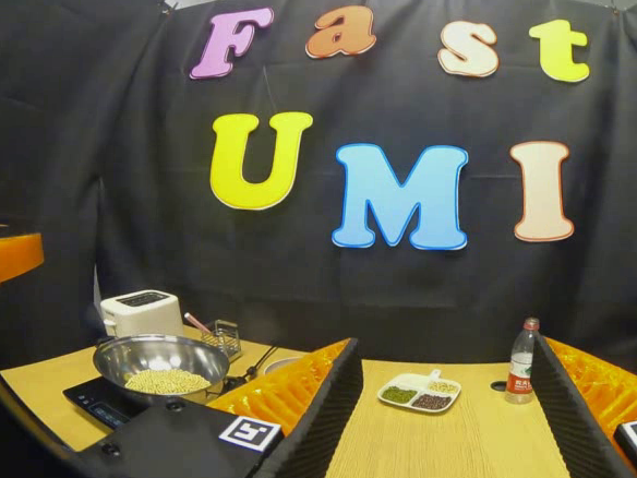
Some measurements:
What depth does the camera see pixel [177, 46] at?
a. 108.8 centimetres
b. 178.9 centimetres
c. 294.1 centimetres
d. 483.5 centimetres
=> a
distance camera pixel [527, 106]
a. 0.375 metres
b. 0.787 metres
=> b
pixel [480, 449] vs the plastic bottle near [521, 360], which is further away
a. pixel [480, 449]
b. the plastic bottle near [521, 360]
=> b
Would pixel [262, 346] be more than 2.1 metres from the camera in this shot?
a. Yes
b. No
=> b
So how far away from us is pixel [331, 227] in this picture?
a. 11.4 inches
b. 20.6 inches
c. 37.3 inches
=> c
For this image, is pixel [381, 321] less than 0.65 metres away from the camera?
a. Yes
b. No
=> b
